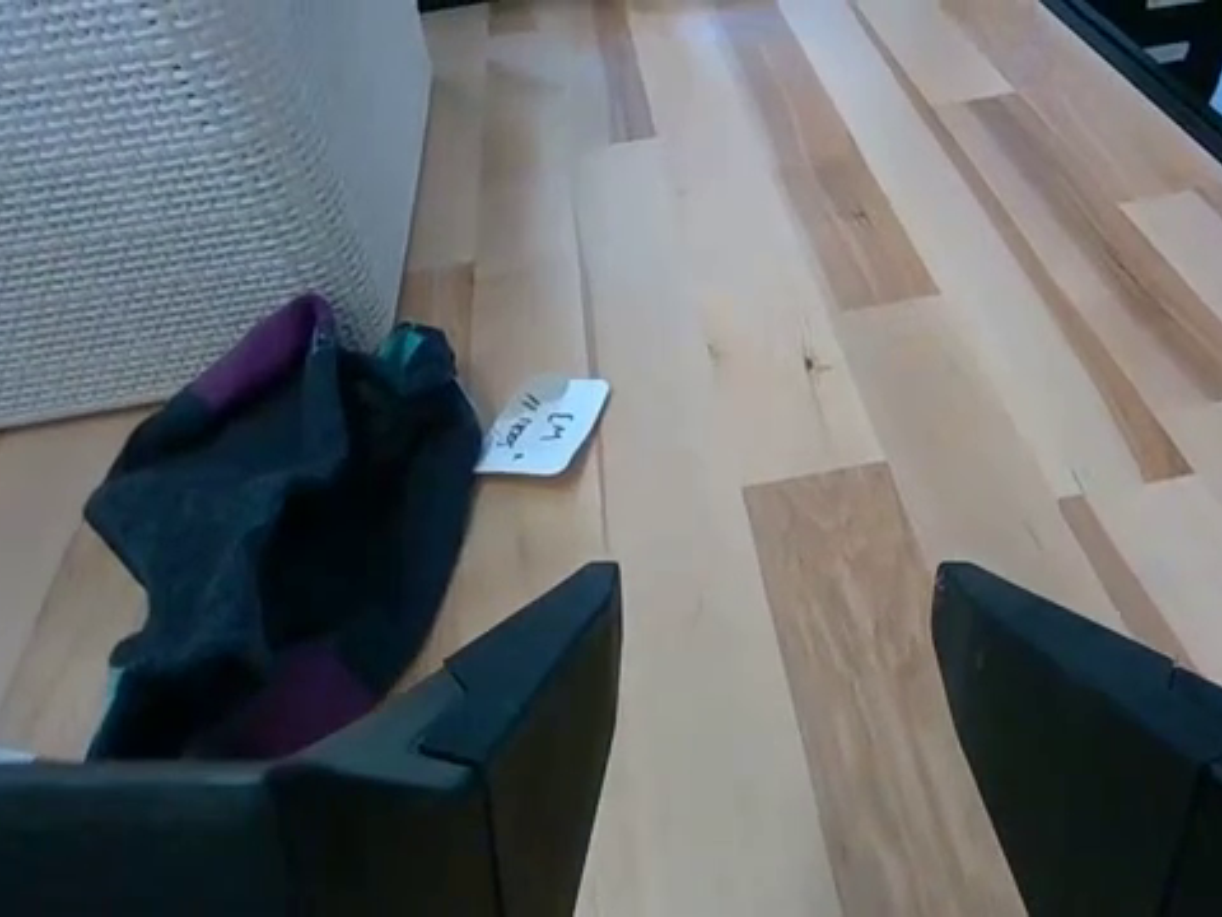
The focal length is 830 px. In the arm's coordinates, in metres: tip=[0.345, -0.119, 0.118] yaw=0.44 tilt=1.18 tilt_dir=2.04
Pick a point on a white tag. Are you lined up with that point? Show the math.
White tag: at (546, 426)
Spot straight below the gripper: (786, 901)
Offset right in the image: about -0.069 m
Offset up in the image: about 0.146 m
Image right, in the arm's axes = (cos(yaw), sin(yaw)) = (cos(0.44), sin(0.44)) = (0.905, 0.426)
Image up, in the arm's axes = (-sin(yaw), cos(yaw)) = (-0.426, 0.905)
Move = offset right * image right + offset up * image up = -0.069 * (0.905, 0.426) + 0.146 * (-0.426, 0.905) = (-0.125, 0.103) m
Target = tip + move = (0.345, -0.119) + (-0.125, 0.103) = (0.220, -0.016) m
Distance to move = sqrt((-0.125)^2 + 0.103^2) = 0.162 m
Lined up (within 0.02 m)? 0.162 >= 0.02, so no
